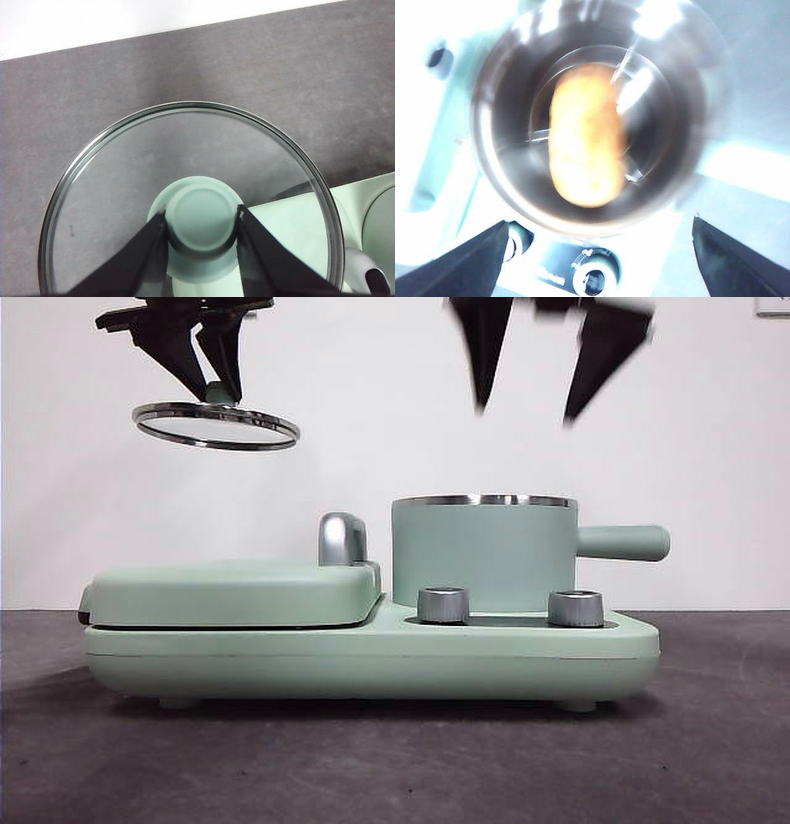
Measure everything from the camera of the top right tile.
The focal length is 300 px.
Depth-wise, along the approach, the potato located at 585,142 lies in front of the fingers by 3 inches.
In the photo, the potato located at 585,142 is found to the left of the gripper.
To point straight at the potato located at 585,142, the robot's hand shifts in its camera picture up.
